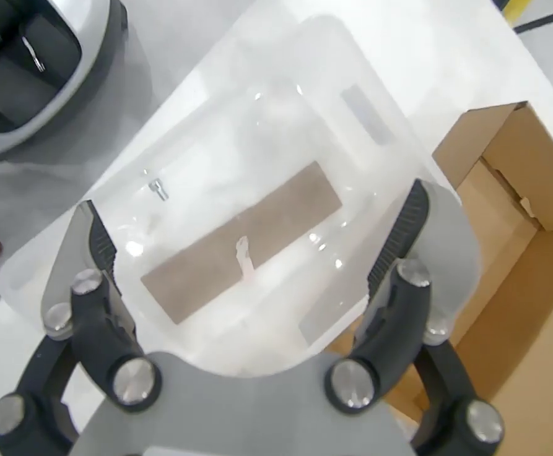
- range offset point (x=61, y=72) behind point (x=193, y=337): 8.5 in
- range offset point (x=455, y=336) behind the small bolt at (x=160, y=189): 5.9 in
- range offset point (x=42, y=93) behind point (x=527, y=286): 5.3 in
